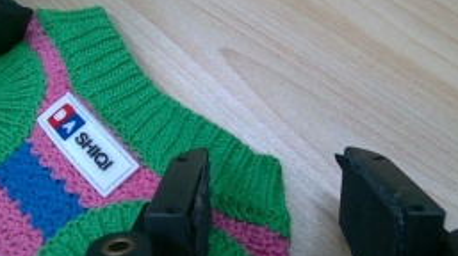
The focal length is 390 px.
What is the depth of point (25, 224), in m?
0.113
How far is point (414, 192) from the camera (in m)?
0.071
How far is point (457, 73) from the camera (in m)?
0.136
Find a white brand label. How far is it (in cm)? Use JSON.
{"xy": [104, 162], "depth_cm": 11.9}
